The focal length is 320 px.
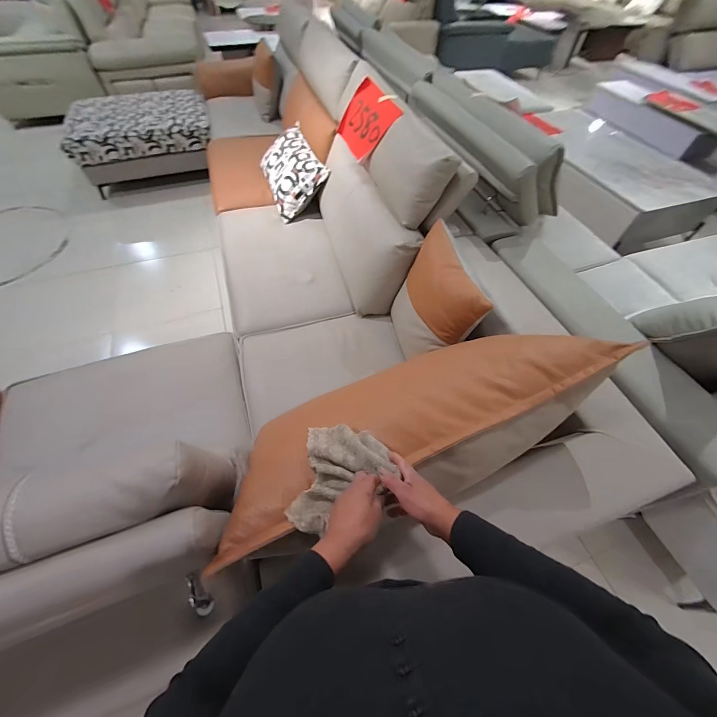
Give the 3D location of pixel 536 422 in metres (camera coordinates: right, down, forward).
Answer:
(0.378, 0.136, 0.691)

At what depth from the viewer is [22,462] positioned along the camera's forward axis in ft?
3.27

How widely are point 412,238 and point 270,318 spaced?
0.68 meters

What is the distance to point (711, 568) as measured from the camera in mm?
1033

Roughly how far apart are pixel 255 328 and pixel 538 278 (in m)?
1.10

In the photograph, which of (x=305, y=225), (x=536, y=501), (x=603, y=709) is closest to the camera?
(x=603, y=709)

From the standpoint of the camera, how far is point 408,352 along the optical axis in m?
1.24

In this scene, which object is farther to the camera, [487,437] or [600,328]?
[600,328]

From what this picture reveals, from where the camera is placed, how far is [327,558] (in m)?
0.41

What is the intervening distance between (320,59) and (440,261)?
187.1 centimetres

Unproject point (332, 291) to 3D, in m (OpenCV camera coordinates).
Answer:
(-0.122, -0.306, 1.495)

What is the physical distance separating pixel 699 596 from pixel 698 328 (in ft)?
3.17

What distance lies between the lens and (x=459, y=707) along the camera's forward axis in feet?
0.63

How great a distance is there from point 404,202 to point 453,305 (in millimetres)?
447

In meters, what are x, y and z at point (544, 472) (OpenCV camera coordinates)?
(0.430, 0.264, 0.750)

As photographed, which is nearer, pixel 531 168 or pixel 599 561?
pixel 531 168

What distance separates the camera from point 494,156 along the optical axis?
48.83 inches

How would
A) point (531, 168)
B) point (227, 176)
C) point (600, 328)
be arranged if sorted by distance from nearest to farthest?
point (600, 328), point (531, 168), point (227, 176)

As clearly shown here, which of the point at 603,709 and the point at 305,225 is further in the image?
the point at 305,225

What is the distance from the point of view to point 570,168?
212.1 cm

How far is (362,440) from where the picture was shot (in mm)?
590

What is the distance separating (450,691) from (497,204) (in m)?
1.51

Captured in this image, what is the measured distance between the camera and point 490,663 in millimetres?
217
